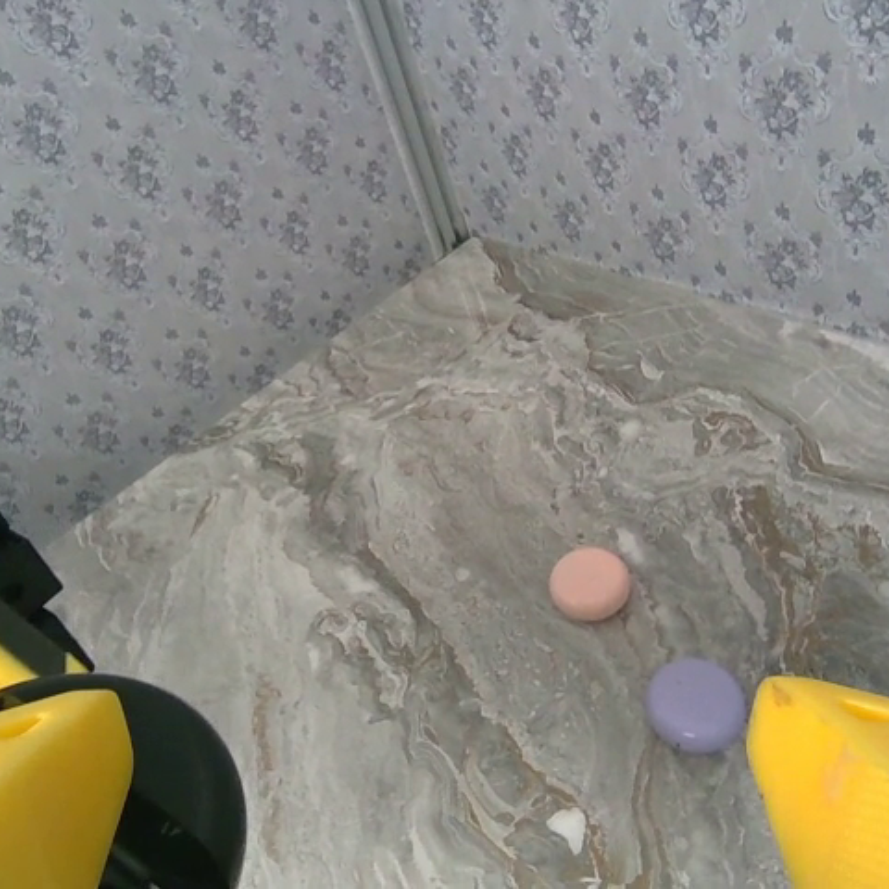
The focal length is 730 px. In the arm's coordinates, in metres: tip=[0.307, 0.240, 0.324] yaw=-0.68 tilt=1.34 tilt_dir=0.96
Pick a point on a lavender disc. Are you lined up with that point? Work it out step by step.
Lavender disc: pixel (695, 704)
Going straight down, the gripper lands: below the image
Error right in the image: about 0.056 m
Error up in the image: about 0.152 m
Image right, in the arm's axes = (cos(yaw), sin(yaw)) = (cos(-0.68), sin(-0.68)) = (0.778, -0.629)
Image up, in the arm's axes = (-sin(yaw), cos(yaw)) = (0.629, 0.778)
Move = error right * image right + error up * image up = 0.056 * (0.778, -0.629) + 0.152 * (0.629, 0.778) = (0.139, 0.083) m
Target = tip + move = (0.307, 0.240) + (0.139, 0.083) = (0.446, 0.323) m
Length of the move = sqrt(0.139^2 + 0.083^2) = 0.162 m
Lined up (within 0.02 m)? 0.162 >= 0.02, so no
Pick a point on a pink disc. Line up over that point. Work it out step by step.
Pink disc: pixel (589, 584)
Going straight down, the gripper lands: below the image
Error right in the image: about 0.017 m
Error up in the image: about 0.240 m
Image right, in the arm's axes = (cos(yaw), sin(yaw)) = (cos(-0.68), sin(-0.68)) = (0.778, -0.629)
Image up, in the arm's axes = (-sin(yaw), cos(yaw)) = (0.629, 0.778)
Move = error right * image right + error up * image up = 0.017 * (0.778, -0.629) + 0.240 * (0.629, 0.778) = (0.164, 0.176) m
Target = tip + move = (0.307, 0.240) + (0.164, 0.176) = (0.471, 0.416) m
Length of the move = sqrt(0.164^2 + 0.176^2) = 0.241 m
Already lined up (within 0.02 m)? 0.241 >= 0.02, so no
